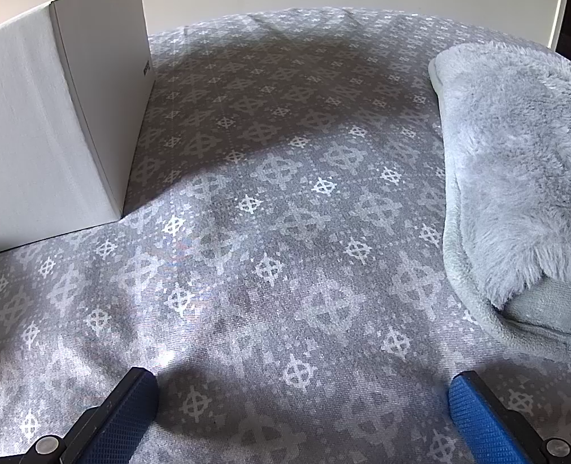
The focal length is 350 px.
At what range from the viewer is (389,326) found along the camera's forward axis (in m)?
0.138

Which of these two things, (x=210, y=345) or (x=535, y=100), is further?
(x=535, y=100)

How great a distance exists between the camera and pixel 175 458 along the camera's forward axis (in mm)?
107

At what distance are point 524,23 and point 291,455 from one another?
182.1cm

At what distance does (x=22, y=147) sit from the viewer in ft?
0.488

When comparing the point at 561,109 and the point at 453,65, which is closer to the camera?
the point at 561,109

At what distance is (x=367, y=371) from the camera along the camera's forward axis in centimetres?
12.7

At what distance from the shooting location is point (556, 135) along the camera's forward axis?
0.454 ft

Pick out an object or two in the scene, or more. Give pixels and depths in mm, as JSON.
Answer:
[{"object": "folded grey fluffy towel", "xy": [524, 205], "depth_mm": 121}]

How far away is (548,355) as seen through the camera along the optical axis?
0.376 ft

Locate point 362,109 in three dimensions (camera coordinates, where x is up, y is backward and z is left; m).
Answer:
(0.100, -0.268, -0.061)

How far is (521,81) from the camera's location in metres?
0.181

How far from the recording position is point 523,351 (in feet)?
0.387

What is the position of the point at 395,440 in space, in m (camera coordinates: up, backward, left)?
(-0.076, -0.107, -0.040)

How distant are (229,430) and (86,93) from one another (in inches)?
7.06

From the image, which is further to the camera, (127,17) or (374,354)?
(127,17)

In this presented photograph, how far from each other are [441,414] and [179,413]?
104 millimetres
